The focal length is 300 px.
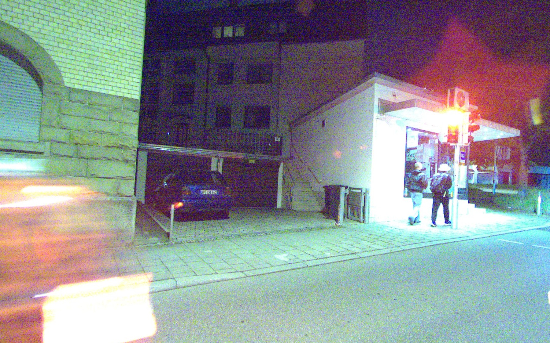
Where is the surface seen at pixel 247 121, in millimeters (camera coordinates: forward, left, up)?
(19802, 1831, 3154)

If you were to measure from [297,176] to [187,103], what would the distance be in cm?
908

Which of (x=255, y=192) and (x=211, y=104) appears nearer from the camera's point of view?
(x=255, y=192)

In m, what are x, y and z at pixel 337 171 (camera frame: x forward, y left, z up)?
(10.88, -2.27, 0.00)

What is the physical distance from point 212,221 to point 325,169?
18.3 ft

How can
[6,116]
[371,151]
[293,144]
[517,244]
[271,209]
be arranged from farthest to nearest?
[293,144] → [271,209] → [371,151] → [517,244] → [6,116]

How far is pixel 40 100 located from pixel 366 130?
26.0ft

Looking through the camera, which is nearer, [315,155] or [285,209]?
[285,209]

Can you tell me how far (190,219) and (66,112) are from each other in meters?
4.01

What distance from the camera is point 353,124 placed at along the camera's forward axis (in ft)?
32.6

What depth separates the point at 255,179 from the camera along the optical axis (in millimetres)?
13474

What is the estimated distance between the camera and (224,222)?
26.2 ft

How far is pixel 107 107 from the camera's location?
5369 millimetres

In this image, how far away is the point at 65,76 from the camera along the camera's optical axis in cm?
506

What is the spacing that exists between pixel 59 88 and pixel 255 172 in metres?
9.02

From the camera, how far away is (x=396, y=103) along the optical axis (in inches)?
337

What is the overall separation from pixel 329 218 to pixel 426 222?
2.83 meters

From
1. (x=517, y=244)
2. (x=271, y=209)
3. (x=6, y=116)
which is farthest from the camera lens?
(x=271, y=209)

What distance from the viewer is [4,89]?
4800mm

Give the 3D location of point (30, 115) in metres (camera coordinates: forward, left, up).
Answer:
(4.98, 4.09, 0.90)

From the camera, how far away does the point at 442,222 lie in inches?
358

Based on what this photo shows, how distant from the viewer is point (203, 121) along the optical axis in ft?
63.2

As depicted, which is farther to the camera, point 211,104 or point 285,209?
point 211,104
